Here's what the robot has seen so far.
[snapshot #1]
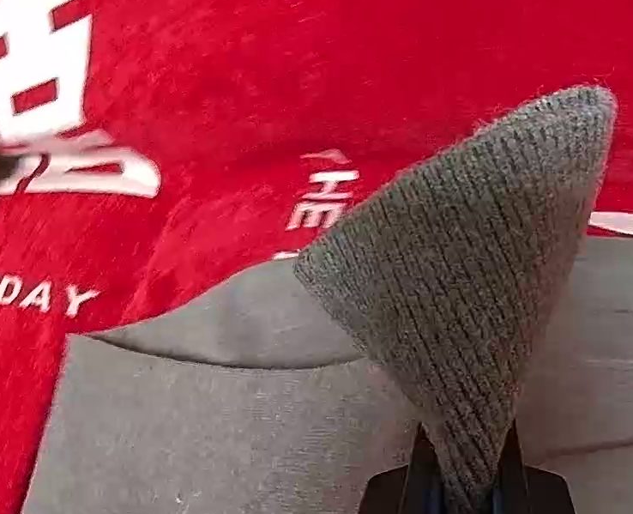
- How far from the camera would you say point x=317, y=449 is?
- Approximately 0.222 m.
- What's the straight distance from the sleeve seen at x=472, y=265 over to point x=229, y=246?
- Estimated: 0.279 m.
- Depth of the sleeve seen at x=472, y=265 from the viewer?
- It's 0.090 m away.
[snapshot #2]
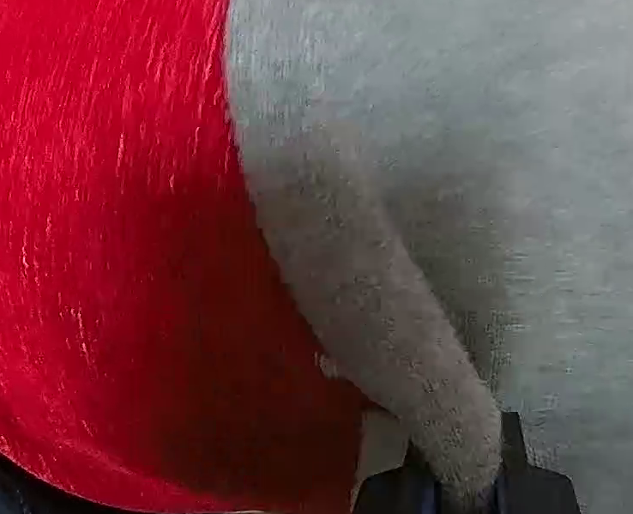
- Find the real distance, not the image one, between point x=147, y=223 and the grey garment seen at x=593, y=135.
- roughly 0.112 m
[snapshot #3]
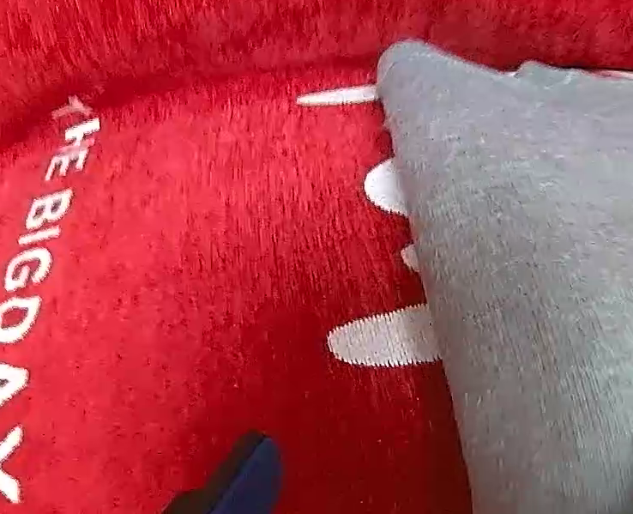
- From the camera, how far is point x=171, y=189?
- The camera is 0.292 m from point x=171, y=189.
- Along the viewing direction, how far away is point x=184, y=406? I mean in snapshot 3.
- Close to 0.200 m.
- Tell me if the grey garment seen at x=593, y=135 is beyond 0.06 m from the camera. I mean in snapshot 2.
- yes
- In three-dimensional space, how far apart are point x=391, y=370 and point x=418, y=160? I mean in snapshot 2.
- approx 0.048 m
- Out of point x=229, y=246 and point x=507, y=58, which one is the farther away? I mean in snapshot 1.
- I think point x=229, y=246.
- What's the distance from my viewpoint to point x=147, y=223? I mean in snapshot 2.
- Roughly 0.117 m.
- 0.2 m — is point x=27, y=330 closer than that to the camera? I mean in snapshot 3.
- no
